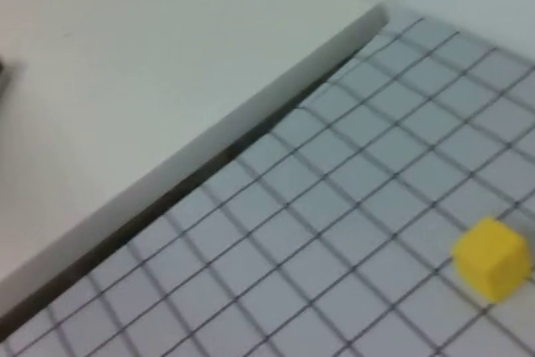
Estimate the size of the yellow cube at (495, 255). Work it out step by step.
True size ≈ 4.7 cm
Edge pixels: (468, 283), (518, 233)
Size in the image = √((518 - 468)² + (283 - 233)²) = 71 px
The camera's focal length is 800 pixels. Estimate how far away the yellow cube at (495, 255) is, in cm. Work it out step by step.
Depth = focal length · true size / size in the image = 800 · 4.7 / 71 = 53.0 cm
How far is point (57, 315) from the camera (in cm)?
64.9
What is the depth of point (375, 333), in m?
0.539
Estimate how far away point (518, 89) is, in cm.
66.5
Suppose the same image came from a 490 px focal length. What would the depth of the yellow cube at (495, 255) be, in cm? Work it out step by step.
Depth = focal length · true size / size in the image = 490 · 4.7 / 71 = 32.4 cm
